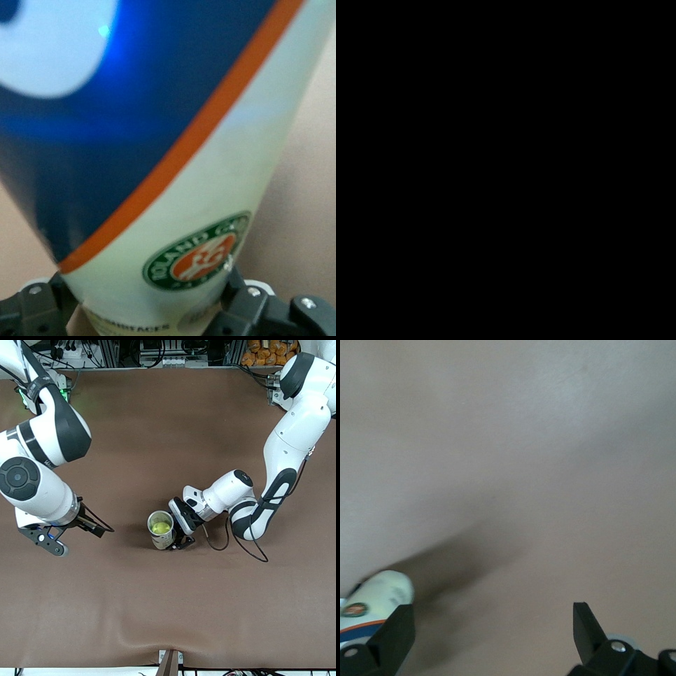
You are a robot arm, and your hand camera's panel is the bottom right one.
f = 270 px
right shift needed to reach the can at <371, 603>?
no

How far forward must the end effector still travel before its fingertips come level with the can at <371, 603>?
Looks like 14.8cm.

